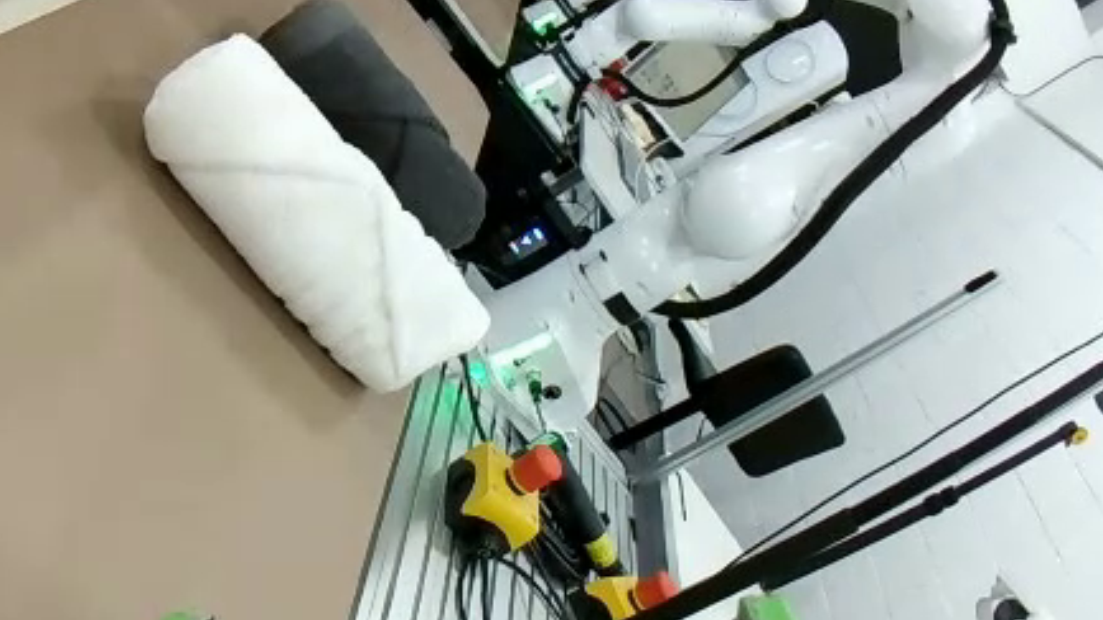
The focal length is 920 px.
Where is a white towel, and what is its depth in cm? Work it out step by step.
Position in the image: (308, 207)
Edges: (180, 64), (438, 362)
Size in pixels = sqrt((438 - 180)^2 + (362 - 64)^2) = 394 px
Actual size: about 20.9 cm
Distance = focal length * actual size / size in pixels = 920 * 20.9 / 394 = 48.8 cm
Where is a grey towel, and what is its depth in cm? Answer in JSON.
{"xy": [377, 113], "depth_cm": 61.6}
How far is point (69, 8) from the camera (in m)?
0.462
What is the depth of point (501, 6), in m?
2.380
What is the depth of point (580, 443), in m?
1.184
